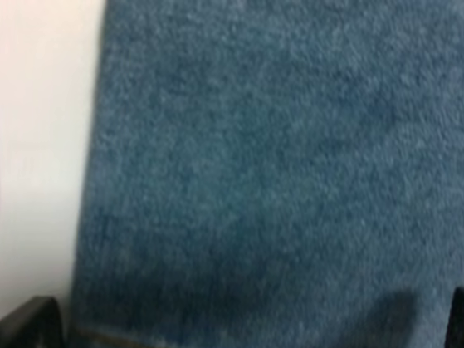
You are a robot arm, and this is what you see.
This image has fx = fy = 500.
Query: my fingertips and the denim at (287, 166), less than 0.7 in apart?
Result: no
